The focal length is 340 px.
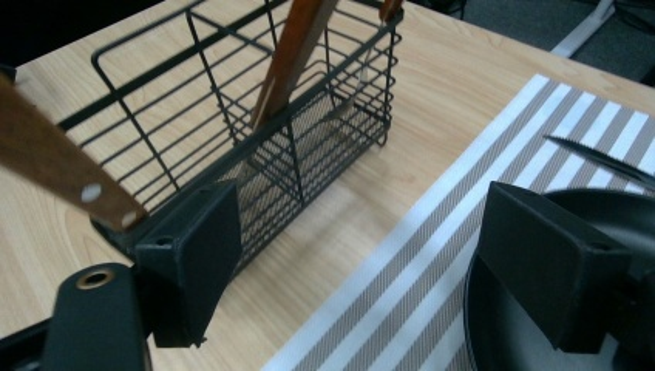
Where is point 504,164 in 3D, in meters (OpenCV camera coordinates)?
(0.155, -0.018, 0.292)

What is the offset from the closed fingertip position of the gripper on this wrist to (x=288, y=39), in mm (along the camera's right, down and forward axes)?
(-23, -59, 9)

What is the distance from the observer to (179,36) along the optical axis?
1.481 feet

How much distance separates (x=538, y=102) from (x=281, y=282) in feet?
0.990

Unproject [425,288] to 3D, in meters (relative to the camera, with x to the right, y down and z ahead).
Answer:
(0.069, 0.072, 0.234)

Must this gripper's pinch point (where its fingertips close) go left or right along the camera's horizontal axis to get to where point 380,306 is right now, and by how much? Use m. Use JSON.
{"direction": "right", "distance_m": 0.028}

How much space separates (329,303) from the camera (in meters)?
0.232

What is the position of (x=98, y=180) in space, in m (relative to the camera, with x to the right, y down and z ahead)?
(-0.071, -0.002, 0.104)

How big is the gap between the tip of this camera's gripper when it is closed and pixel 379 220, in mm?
161

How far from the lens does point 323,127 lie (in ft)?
1.077

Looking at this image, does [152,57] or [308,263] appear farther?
[152,57]

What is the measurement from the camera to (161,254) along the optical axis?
0.064 meters

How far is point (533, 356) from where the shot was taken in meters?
0.200

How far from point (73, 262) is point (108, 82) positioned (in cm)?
17.1

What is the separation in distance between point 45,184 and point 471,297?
211 millimetres

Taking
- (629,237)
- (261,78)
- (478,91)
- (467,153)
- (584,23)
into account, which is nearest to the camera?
(629,237)

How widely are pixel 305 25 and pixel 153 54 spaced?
397mm

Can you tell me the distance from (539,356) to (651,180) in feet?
0.608

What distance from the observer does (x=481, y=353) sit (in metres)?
0.188

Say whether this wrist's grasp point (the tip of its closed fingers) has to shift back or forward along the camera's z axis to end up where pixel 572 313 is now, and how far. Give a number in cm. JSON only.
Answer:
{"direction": "back", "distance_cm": 4.5}

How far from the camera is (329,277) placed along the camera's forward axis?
24.3 cm

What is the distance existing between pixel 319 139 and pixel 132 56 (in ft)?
0.964

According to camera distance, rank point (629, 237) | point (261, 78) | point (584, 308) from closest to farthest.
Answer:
point (584, 308) < point (629, 237) < point (261, 78)

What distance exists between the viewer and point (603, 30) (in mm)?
1423

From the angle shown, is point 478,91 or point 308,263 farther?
point 478,91

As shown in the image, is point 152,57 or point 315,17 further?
point 152,57

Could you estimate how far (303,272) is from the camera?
0.246 m
